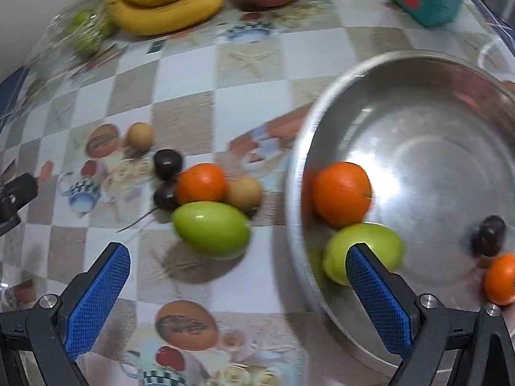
If the arm picks up objects in order from the left of the image to the right, which does it grab first, the small orange located at column 341, row 188 or the green oval fruit located at column 214, row 229? Answer in JSON. Answer: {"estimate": "the green oval fruit"}
Suppose something hits the small orange located at column 341, row 188 on the side next to the green oval fruit located at column 214, row 229. Does the small orange located at column 341, row 188 move right or left in the image? Answer in JSON. Answer: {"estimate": "right"}
